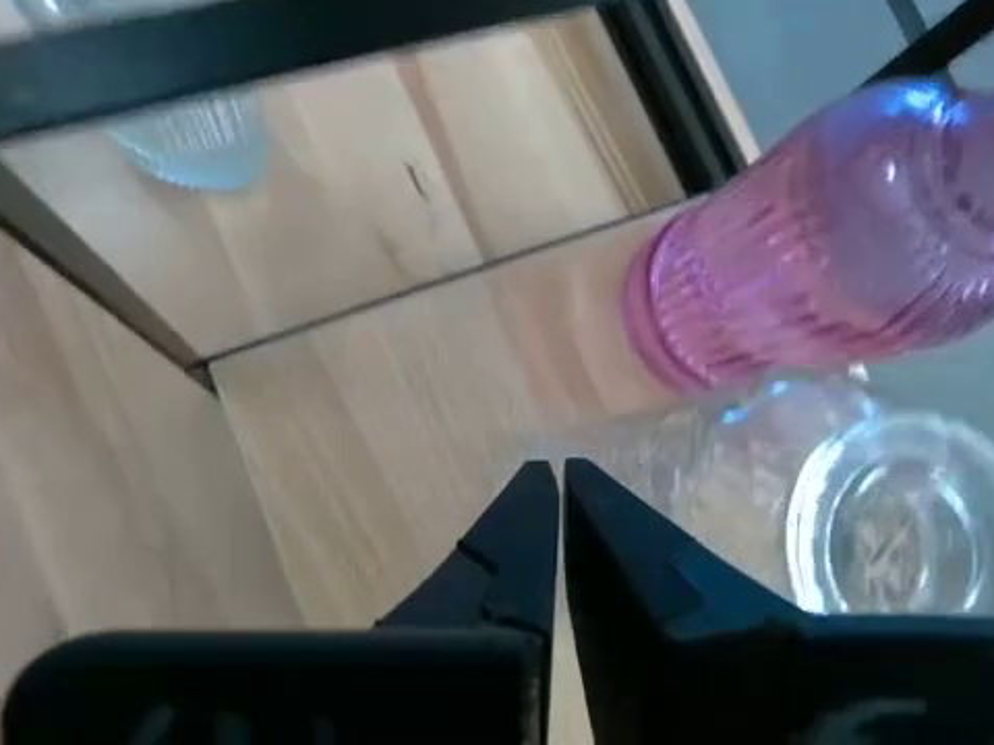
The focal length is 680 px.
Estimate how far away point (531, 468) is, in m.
0.101
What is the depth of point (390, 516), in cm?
19.8
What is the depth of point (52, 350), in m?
0.225
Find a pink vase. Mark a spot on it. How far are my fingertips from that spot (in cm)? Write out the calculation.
Where the fingertips would meet: pixel (563, 489), depth ≈ 10.9 cm
Pink vase: pixel (862, 249), depth ≈ 13.9 cm
Ahead = object depth - fingertip depth = 13.9 - 10.9 = 3.0 cm
Right of the fingertips ≈ 6.5 cm
Down from the fingertips ≈ -4.5 cm
Distance = √(ahead² + right² + down²) = √(3.0² + 6.5² + (-4.5)²) = 8.5 cm
